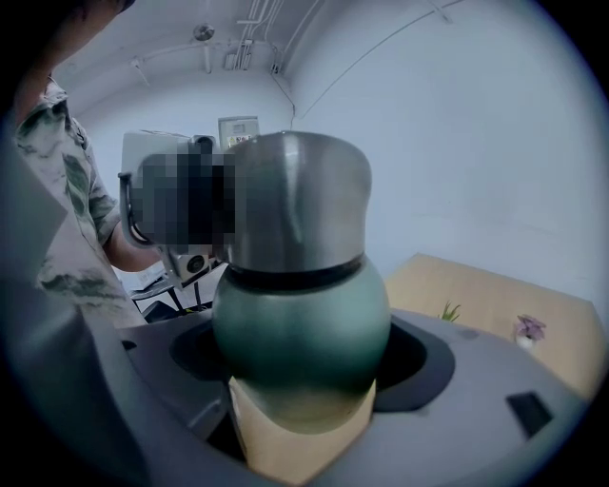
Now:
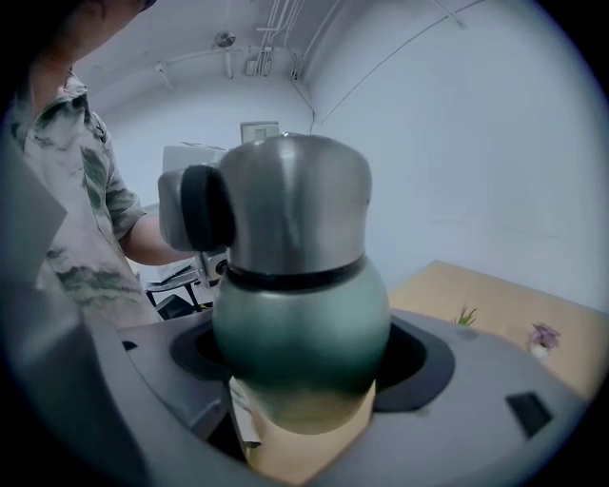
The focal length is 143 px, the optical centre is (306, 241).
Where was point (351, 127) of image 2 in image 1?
[332, 121]
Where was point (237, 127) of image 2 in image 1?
[215, 123]
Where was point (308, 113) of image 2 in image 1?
[288, 107]
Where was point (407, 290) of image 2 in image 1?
[391, 285]
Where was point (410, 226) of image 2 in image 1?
[392, 220]
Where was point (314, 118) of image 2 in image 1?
[294, 112]
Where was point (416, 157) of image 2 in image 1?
[397, 151]
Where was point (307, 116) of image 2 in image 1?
[287, 110]
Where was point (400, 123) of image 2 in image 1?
[381, 116]
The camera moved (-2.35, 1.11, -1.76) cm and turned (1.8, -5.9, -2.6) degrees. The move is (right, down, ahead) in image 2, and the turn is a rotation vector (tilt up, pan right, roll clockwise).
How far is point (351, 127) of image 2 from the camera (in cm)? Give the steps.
Match in image 1: (332, 121)
Lens distortion: too large to triangulate
Depth ≈ 107.4 cm
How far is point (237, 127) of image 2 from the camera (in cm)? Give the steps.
Match in image 1: (215, 123)
Lens distortion: too large to triangulate
Depth ≈ 135.1 cm
